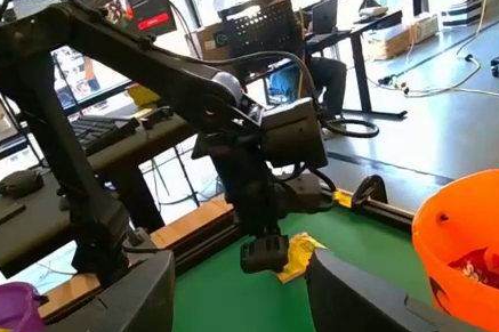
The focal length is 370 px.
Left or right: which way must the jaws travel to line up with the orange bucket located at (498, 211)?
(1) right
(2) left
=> 1
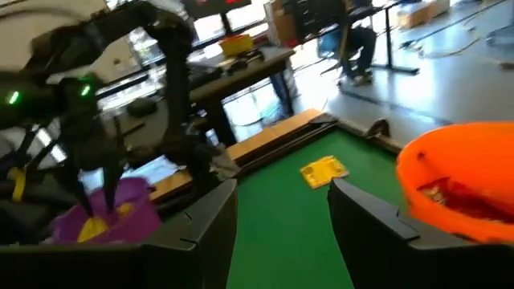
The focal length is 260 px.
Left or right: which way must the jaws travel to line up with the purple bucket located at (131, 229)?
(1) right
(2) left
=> 2
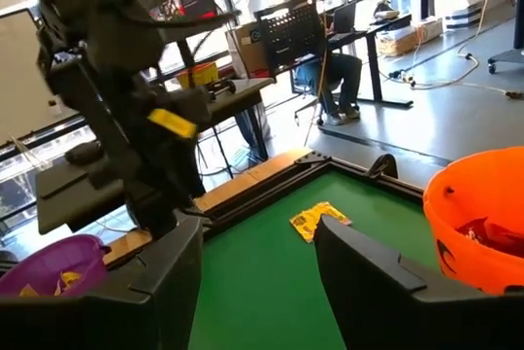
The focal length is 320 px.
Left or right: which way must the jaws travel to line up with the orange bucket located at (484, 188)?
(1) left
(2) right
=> 2
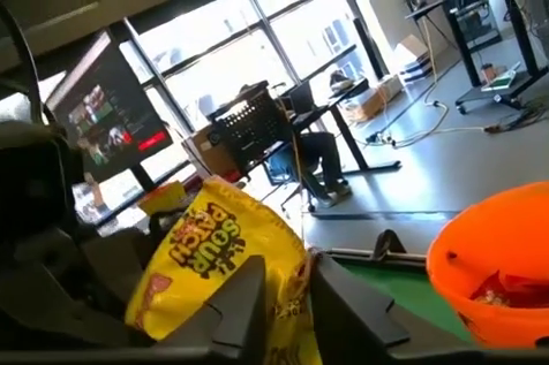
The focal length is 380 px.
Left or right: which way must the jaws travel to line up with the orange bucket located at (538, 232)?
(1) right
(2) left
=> 1
